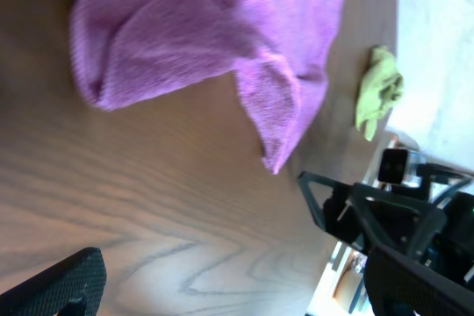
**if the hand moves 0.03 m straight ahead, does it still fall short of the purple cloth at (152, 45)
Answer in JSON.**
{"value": true}

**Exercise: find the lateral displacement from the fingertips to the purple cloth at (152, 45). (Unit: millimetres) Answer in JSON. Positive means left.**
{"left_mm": 36}

